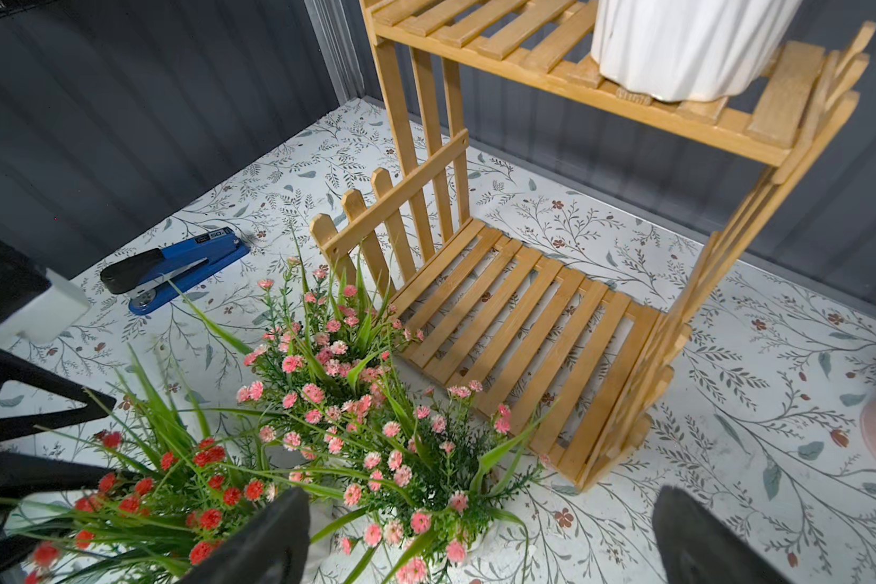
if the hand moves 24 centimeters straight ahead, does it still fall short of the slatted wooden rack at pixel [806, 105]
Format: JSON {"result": false}
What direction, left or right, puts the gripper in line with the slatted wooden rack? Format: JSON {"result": "right"}
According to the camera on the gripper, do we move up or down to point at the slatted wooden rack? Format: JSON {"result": "up"}
